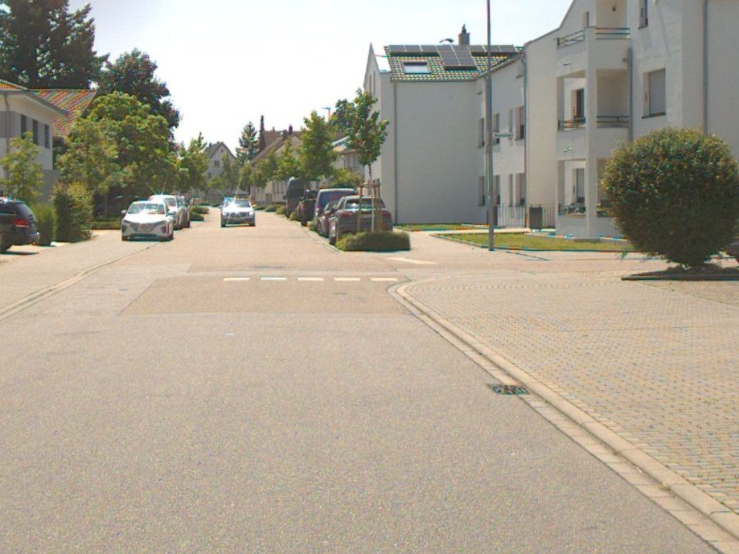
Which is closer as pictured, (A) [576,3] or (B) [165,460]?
(B) [165,460]

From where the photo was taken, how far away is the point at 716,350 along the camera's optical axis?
13.0m

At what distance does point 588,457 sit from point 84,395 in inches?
173

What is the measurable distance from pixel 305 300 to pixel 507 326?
4694mm

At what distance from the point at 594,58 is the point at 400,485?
38.1 m

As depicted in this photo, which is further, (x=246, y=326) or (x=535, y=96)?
(x=535, y=96)

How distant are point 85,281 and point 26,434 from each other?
16.2 metres

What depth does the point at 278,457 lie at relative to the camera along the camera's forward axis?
7926mm

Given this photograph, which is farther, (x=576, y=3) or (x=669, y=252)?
(x=576, y=3)

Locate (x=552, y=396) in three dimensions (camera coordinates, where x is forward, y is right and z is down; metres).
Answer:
(10.40, 1.44, 0.89)

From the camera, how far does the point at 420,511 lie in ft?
21.8

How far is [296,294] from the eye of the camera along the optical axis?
2064cm

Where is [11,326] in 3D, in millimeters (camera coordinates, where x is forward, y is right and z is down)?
(16558, -4602, 607)

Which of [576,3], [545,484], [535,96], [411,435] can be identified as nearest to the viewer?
[545,484]

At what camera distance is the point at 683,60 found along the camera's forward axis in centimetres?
3999

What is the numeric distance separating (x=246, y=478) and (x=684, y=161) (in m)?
18.3

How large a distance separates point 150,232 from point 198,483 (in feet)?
140

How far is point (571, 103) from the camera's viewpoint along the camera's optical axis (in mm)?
49857

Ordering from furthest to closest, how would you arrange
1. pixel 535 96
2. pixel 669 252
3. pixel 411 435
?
pixel 535 96
pixel 669 252
pixel 411 435

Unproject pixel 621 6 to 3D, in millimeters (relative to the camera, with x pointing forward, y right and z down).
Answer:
(47105, 9113, -9352)

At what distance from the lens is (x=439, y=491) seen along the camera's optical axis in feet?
23.2

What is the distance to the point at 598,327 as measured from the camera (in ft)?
50.3

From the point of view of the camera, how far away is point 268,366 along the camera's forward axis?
1208cm
